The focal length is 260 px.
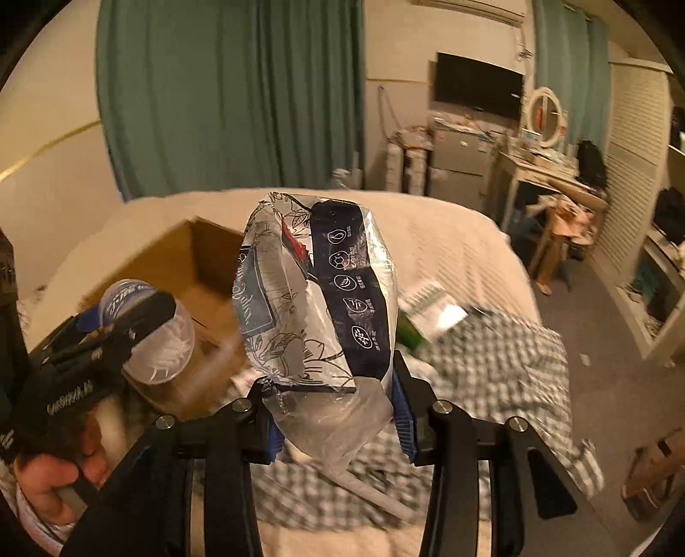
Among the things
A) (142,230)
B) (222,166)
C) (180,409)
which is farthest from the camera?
(222,166)

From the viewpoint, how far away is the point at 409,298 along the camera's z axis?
0.36 metres

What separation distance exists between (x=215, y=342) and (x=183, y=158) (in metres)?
1.46

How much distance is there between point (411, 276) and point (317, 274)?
1.395ft

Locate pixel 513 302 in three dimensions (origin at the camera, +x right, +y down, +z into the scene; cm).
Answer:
(31.9, 2.9, 41.6)

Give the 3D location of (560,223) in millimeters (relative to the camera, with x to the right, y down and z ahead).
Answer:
(1273, -369, 1114)

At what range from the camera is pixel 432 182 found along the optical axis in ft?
5.61

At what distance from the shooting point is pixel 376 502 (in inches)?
8.86

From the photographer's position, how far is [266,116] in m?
1.94

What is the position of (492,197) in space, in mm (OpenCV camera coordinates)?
(1233, -734, 1826)

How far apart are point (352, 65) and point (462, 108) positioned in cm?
94.7

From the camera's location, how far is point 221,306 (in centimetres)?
46.2

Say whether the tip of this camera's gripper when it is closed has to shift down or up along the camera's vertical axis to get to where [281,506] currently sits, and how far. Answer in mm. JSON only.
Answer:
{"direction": "down", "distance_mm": 210}

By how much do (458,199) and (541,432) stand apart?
1821 mm

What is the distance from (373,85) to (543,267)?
185.0 cm

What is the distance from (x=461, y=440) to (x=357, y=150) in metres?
2.36

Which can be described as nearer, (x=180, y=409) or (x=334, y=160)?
(x=180, y=409)

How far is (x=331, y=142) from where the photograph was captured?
207.4 cm

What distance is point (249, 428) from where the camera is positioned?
7.2 cm

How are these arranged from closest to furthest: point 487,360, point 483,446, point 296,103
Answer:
point 483,446 < point 487,360 < point 296,103

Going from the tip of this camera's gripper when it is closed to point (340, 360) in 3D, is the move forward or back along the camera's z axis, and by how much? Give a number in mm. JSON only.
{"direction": "back", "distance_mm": 45}

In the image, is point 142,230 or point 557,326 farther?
point 557,326

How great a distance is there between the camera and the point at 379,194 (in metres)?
0.68

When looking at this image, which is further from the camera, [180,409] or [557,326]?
[557,326]

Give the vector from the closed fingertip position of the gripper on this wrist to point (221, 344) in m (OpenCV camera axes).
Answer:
(-0.145, 0.032, 0.157)

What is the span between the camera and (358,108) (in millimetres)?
1807

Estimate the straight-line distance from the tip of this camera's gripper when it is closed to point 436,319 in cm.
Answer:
24.9
